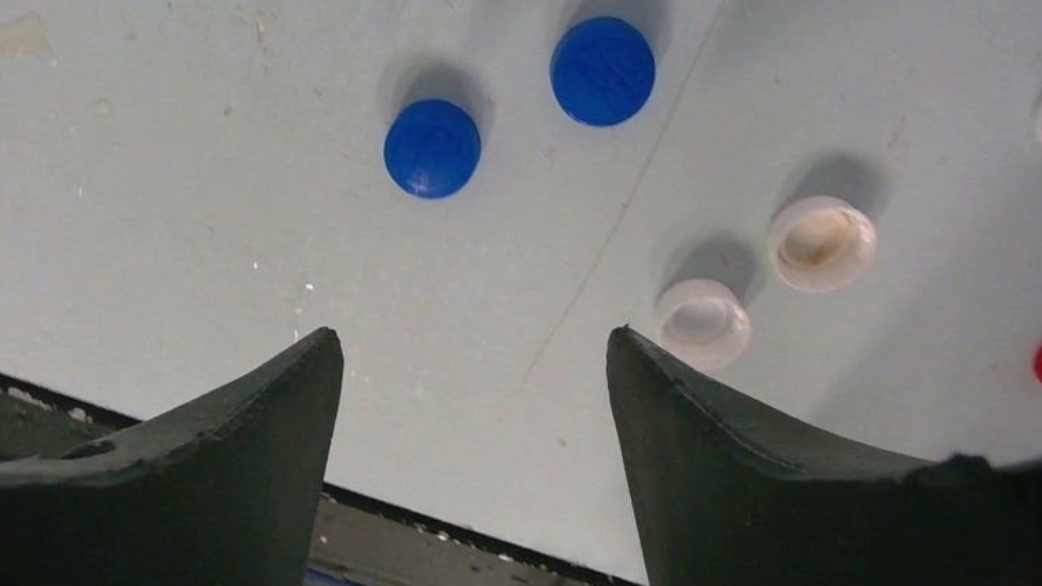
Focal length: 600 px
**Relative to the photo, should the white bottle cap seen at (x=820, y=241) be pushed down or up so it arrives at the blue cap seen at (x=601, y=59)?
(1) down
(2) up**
(2) up

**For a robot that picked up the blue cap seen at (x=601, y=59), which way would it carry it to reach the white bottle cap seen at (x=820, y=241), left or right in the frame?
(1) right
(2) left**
(1) right

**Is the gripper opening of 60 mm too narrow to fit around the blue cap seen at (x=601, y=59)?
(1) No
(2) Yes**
(1) No

